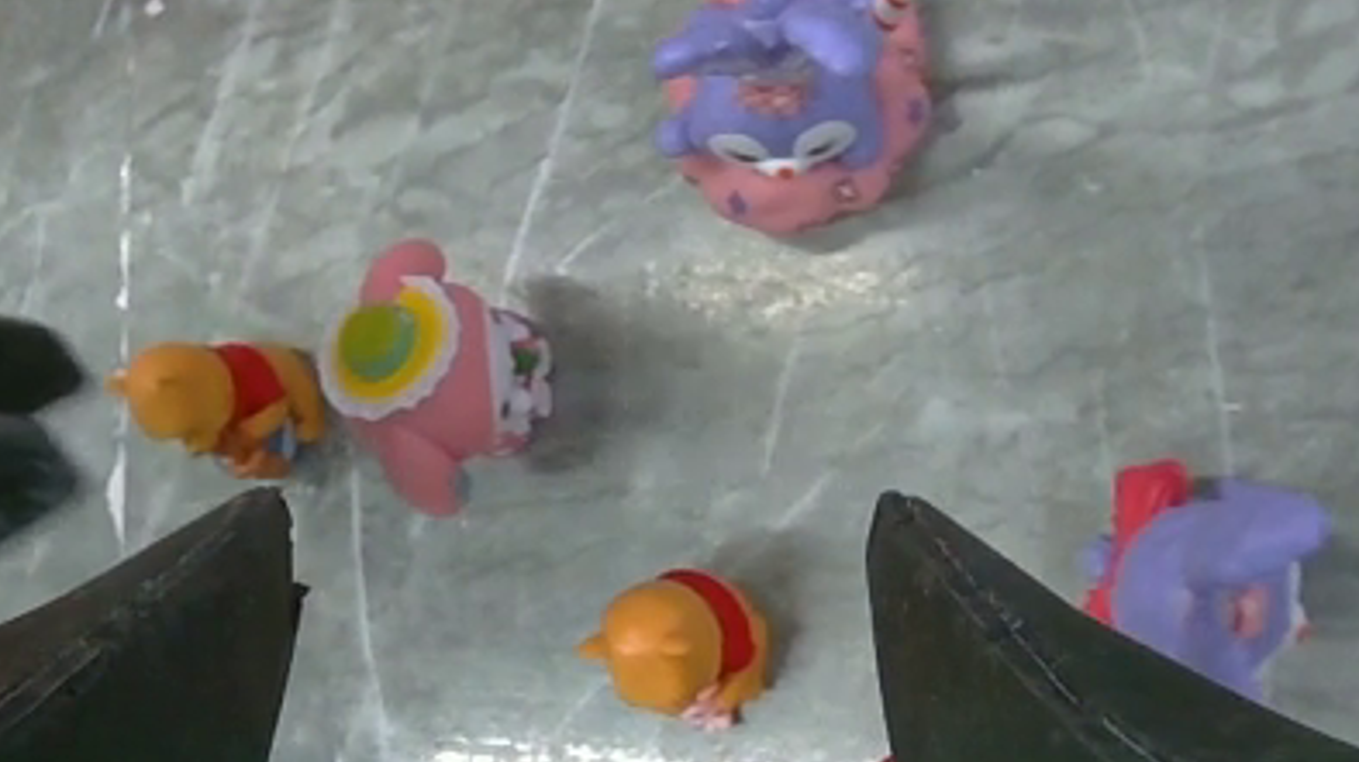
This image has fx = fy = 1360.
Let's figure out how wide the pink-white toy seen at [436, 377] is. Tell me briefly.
About 0.047m, judging by the image.

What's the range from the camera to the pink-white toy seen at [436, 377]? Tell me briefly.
Roughly 0.279m from the viewpoint.

